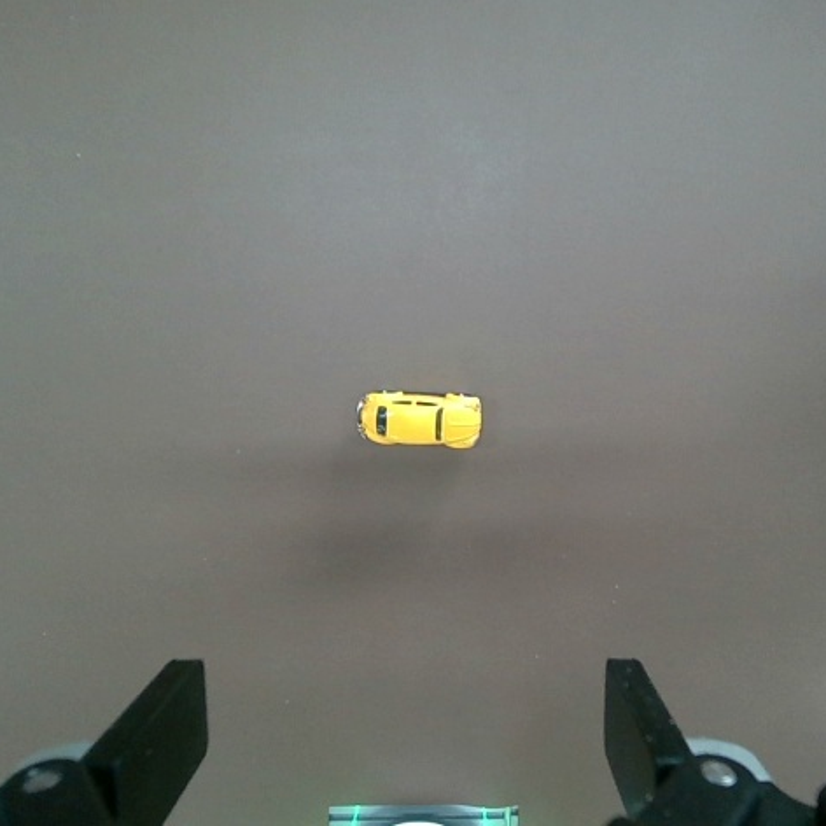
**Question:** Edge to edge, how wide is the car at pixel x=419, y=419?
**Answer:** approximately 4.4 centimetres

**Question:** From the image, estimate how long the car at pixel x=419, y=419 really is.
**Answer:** approximately 10.9 centimetres

